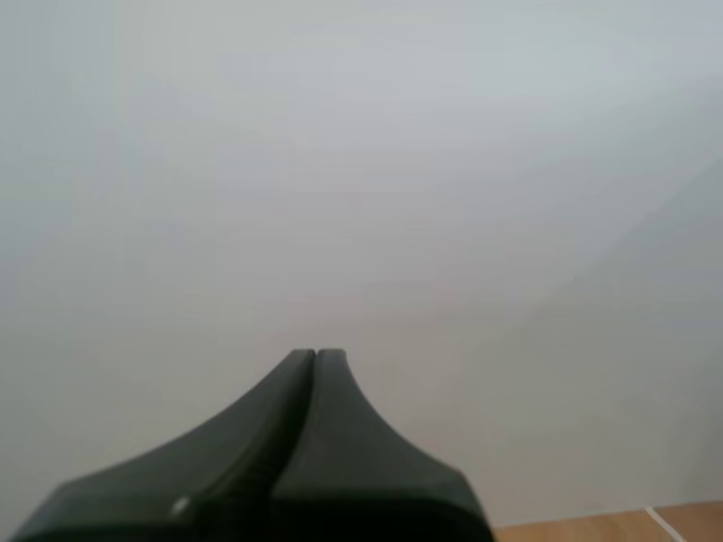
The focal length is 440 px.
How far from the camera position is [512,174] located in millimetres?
523

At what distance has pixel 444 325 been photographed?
0.548 m

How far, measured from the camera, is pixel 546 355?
57.2cm

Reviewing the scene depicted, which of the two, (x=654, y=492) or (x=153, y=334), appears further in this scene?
(x=654, y=492)

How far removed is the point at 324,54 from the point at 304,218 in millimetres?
177

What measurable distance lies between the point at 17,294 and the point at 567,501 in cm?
74.1

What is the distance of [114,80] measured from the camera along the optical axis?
17.48 inches

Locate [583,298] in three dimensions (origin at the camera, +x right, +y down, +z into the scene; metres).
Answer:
(0.276, 0.038, 0.564)

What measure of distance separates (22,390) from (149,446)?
15.5cm

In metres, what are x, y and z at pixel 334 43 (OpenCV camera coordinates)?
(-0.037, -0.243, 0.469)

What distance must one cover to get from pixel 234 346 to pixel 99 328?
151 mm

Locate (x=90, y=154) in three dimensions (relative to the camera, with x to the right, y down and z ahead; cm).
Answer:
(-29.2, -12.1, 45.6)

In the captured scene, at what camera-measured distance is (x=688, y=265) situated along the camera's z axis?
575mm

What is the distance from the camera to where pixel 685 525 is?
597mm

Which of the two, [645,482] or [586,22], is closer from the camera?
[586,22]

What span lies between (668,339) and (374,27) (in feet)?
1.798

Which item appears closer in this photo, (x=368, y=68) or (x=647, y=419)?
(x=368, y=68)

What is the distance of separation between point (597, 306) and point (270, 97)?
474 millimetres

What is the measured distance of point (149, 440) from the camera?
529 millimetres

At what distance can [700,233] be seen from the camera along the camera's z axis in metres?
0.570

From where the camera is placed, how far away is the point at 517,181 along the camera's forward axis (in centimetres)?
52.6
